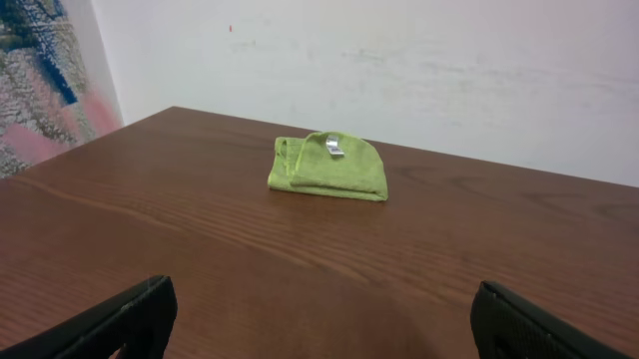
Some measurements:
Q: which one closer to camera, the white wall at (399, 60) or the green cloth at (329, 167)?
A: the green cloth
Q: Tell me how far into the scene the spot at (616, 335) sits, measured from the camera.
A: approximately 0.287 m
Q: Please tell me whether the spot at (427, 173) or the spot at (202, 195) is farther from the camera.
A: the spot at (427, 173)
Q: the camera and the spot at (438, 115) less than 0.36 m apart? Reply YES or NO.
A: NO
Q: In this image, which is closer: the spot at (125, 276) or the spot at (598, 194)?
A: the spot at (125, 276)
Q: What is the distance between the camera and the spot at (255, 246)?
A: approximately 0.360 m
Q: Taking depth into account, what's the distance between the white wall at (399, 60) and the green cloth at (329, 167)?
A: approximately 0.264 m
